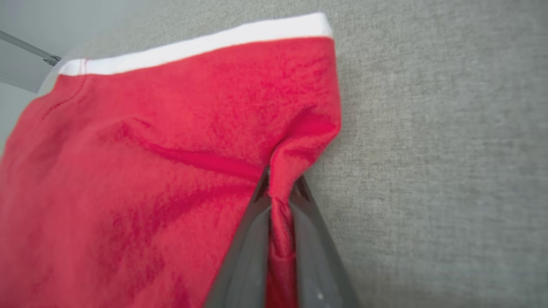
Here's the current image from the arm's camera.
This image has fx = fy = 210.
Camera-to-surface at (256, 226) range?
69 mm.
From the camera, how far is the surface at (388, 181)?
Close to 84 mm.
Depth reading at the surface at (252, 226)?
About 69 mm from the camera.
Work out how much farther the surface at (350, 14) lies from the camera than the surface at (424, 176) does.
My estimate is 33 mm.
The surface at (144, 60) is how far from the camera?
Somewhere near 177 mm.
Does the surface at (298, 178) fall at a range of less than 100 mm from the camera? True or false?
true
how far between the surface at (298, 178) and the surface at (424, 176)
Just about 48 mm.
